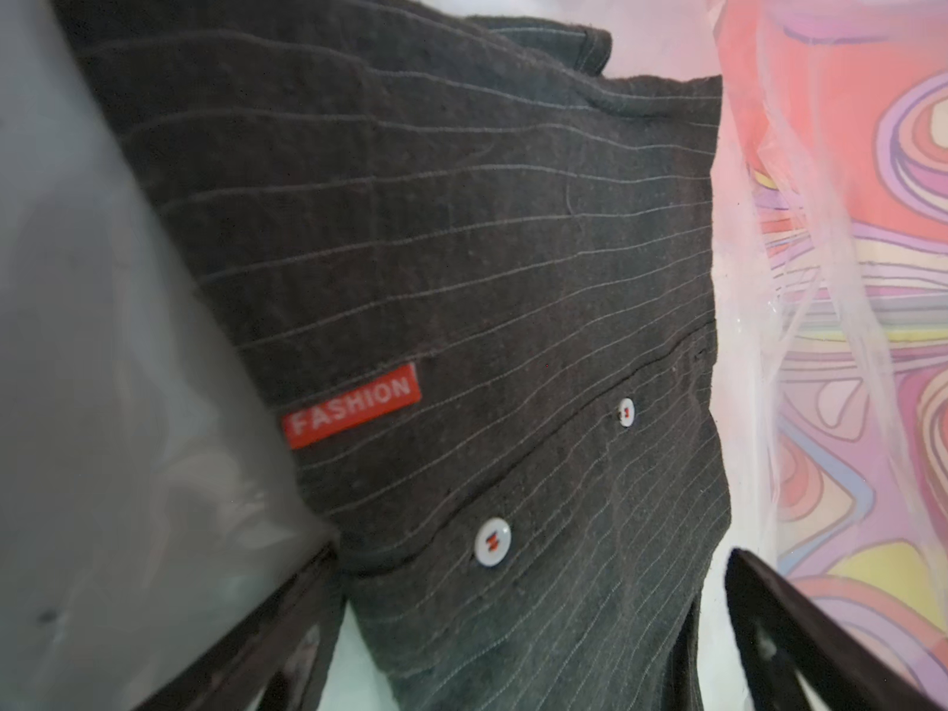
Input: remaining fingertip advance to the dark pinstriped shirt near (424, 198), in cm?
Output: Around 4.0 cm forward.
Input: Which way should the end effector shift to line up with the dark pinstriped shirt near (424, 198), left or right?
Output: Left, as far as I can tell.
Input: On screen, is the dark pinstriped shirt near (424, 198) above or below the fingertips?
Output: In the frame, the dark pinstriped shirt near (424, 198) is above the fingertips.
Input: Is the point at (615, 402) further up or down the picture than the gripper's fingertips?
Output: In the picture, the point at (615, 402) appears further up.
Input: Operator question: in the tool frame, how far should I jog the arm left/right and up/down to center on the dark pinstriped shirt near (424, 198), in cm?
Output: You'd move 2.6 cm left and 7.5 cm up.
